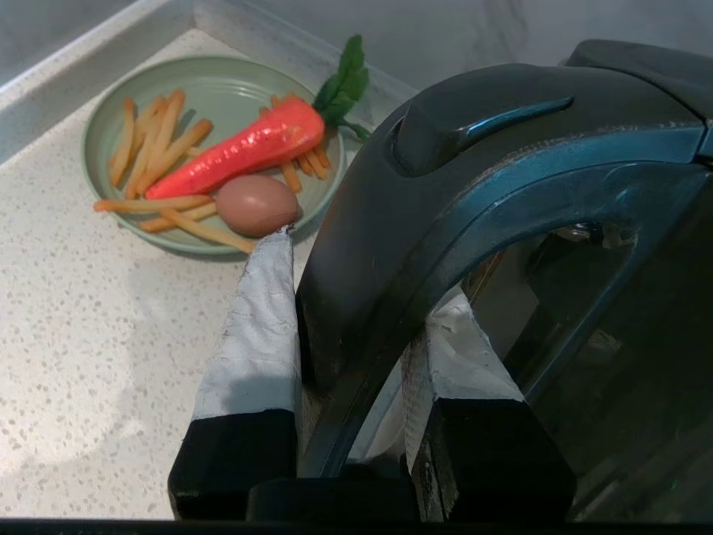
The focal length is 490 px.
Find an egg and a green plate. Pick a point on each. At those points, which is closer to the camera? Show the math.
Egg: at (256, 201), depth: about 34.4 cm
Green plate: at (229, 86), depth: about 42.3 cm
Depths: 34.4 < 42.3
Answer: egg
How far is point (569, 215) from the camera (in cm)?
9.7
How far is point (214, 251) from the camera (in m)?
0.337
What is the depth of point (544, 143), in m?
0.087
